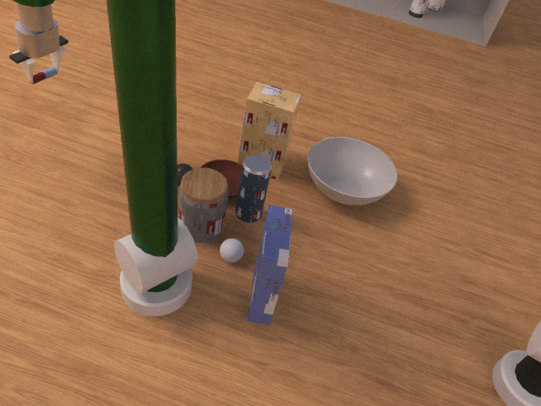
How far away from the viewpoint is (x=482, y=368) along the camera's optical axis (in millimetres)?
792

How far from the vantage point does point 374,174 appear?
1064 mm

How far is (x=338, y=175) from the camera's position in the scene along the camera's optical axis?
1073 mm

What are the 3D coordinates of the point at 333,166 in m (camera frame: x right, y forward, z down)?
(0.142, 1.080, -0.083)

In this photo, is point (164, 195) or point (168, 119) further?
point (164, 195)

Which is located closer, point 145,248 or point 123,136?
point 123,136

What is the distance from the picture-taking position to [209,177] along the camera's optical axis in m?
0.839

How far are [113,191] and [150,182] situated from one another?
0.376 metres

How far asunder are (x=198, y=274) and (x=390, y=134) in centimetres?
66.0

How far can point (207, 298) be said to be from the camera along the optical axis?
80.3 cm

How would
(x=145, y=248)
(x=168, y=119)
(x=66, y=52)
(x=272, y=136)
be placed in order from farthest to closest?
(x=66, y=52), (x=272, y=136), (x=145, y=248), (x=168, y=119)

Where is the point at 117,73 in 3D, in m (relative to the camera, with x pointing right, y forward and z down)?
(-0.163, 0.510, -0.138)

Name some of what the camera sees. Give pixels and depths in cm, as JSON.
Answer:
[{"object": "box", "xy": [270, 264], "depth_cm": 67.3}, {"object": "jar", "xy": [203, 203], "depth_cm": 80.8}, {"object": "ball", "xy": [232, 250], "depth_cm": 83.3}, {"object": "bowl", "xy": [351, 170], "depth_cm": 108.5}]

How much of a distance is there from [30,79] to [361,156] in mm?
677

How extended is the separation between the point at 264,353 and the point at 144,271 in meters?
0.229

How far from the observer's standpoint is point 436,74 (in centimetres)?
150.0

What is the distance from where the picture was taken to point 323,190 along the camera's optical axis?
38.30 inches

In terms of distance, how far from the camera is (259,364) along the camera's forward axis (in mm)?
735
